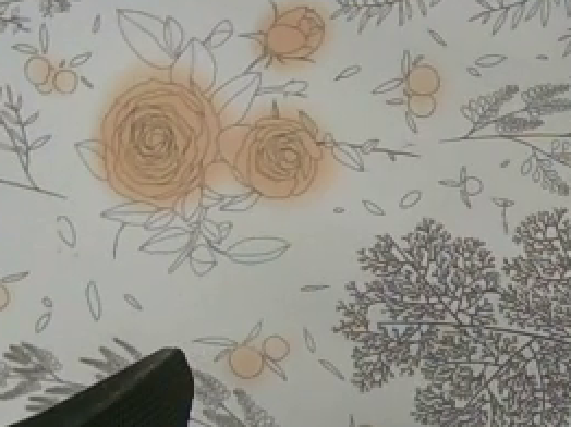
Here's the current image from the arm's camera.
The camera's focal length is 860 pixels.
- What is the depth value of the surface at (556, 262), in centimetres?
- Somewhere near 25.7 centimetres.
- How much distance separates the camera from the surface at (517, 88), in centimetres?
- About 26.2 centimetres.
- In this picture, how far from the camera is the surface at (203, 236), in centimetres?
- That's 28.8 centimetres.
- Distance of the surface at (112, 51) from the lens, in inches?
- Somewhere near 11.8 inches.
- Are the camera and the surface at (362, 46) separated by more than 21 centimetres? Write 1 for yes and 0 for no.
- 1
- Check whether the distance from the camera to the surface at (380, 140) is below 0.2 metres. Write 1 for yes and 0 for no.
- 0
